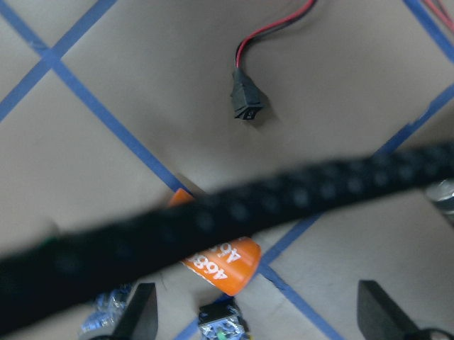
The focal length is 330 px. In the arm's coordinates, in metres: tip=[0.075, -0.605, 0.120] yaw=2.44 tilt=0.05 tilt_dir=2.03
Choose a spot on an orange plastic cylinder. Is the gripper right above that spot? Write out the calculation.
Orange plastic cylinder: pixel (229, 263)
Going straight down, the gripper lands at: (238, 219)
Gap right in the picture ≈ -0.010 m
Gap up in the picture ≈ -0.023 m
Picture right, in the arm's axes = (cos(yaw), sin(yaw)) = (cos(2.44), sin(2.44)) = (-0.764, 0.645)
Picture up, in the arm's axes = (-sin(yaw), cos(yaw)) = (-0.645, -0.764)
Move = gap right × picture right + gap up × picture up = -0.010 × (-0.764, 0.645) + (-0.023) × (-0.645, -0.764) = (0.022, 0.011) m
Goal = tip + move = (0.075, -0.605) + (0.022, 0.011) = (0.097, -0.594) m
Length of the move = √(0.022² + 0.011²) = 0.025 m
Lined up (within 0.02 m)? 0.025 ≥ 0.02, so no
